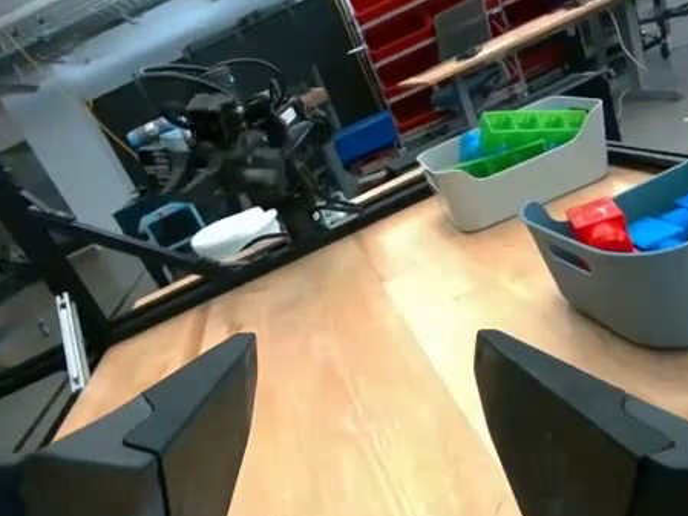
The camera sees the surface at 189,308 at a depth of seventy-four centimetres.
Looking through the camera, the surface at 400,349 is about forty-two centimetres away.
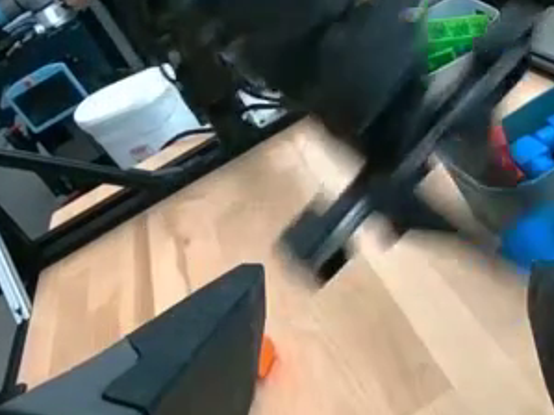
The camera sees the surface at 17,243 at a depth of ninety centimetres.
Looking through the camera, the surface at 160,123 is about two hundred thirty-four centimetres away.
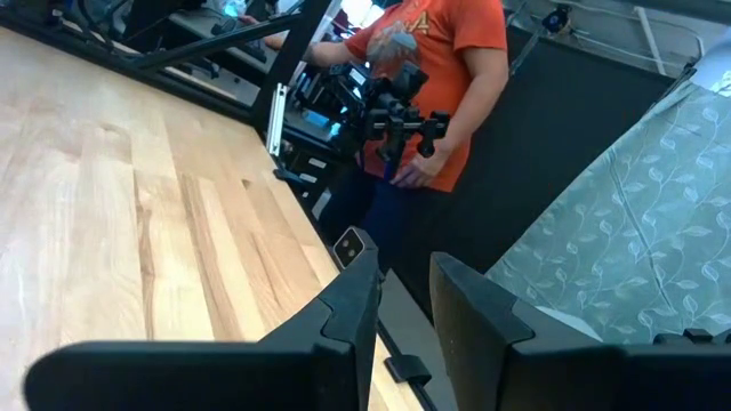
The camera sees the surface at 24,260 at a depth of twenty-five centimetres.
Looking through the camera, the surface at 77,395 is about four centimetres away.
